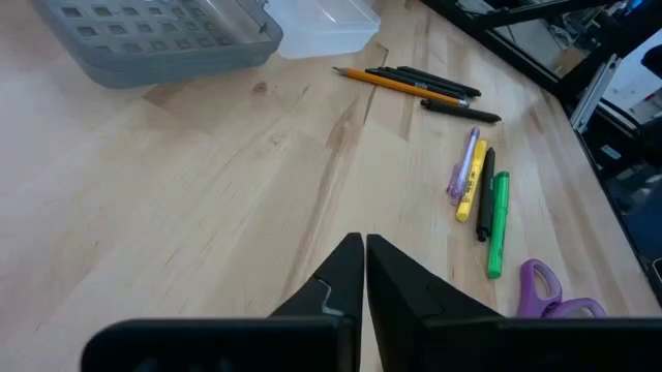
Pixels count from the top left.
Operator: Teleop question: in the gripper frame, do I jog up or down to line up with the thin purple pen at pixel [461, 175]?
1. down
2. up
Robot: 1.
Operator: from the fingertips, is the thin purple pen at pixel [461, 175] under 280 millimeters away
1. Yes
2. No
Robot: 1.
